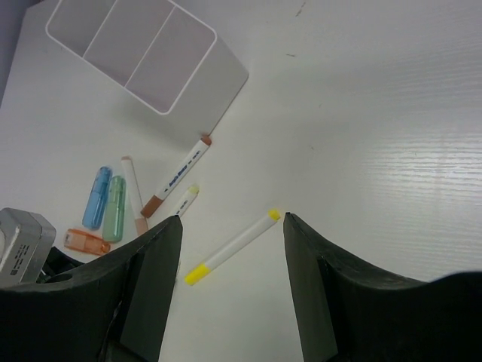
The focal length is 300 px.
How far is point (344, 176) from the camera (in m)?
0.264
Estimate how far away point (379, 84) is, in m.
0.266
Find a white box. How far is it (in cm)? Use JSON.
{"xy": [168, 58], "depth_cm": 29.9}
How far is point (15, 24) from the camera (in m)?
0.657
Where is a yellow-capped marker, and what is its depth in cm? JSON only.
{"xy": [268, 220], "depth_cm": 28.6}
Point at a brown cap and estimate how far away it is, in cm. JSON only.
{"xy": [154, 203], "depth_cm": 35.2}
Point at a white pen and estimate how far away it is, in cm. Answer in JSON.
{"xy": [205, 142], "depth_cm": 33.5}
